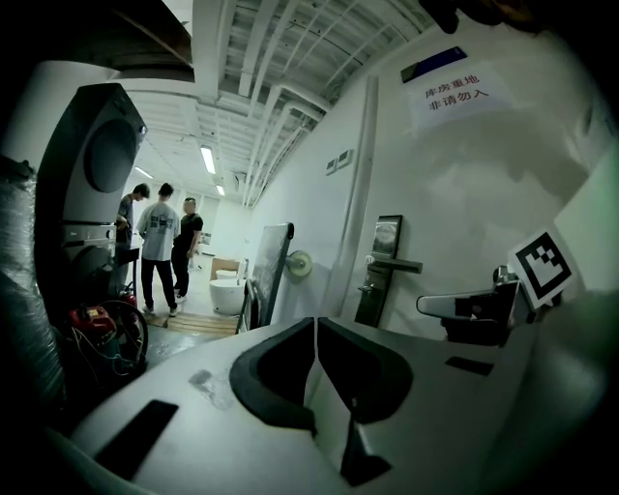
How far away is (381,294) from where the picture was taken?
0.330 m

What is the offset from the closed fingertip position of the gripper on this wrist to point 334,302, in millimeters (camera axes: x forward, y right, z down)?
(383, 70, 141)

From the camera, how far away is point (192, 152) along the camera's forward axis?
2207 mm

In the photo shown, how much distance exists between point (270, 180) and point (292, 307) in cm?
269.4

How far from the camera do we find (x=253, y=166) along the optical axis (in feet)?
7.601

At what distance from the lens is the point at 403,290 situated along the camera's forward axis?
29.3 cm

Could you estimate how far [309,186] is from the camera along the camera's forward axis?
3.161 ft

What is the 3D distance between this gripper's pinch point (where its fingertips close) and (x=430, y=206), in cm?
33.7

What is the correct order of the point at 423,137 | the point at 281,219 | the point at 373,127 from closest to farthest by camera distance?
the point at 423,137 → the point at 373,127 → the point at 281,219

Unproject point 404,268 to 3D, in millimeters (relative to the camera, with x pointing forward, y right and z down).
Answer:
(245, 173, 40)

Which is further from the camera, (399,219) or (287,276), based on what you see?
(287,276)

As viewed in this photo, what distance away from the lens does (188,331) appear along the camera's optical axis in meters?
1.063

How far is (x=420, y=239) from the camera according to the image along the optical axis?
28.3 cm

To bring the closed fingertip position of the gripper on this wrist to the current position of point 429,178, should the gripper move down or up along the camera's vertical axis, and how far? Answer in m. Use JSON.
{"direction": "up", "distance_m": 0.218}

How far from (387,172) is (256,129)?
2161 mm

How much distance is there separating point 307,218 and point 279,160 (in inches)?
72.08

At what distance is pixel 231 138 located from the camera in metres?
1.890

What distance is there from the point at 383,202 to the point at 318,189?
19.93 inches

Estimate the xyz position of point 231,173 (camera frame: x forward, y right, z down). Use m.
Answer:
(3.106, -1.975, -1.813)

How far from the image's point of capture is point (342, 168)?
642mm

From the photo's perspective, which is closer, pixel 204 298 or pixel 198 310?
pixel 198 310

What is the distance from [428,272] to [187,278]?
113.96 inches

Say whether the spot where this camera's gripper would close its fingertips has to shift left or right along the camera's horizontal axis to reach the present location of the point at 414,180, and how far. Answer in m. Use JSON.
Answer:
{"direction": "right", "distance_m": 0.253}

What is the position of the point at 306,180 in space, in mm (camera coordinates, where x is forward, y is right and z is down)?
(1039, -45, -503)

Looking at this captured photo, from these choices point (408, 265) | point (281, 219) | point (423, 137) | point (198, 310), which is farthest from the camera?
point (198, 310)

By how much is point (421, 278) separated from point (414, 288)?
2.6 centimetres

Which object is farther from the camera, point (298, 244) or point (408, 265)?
point (298, 244)
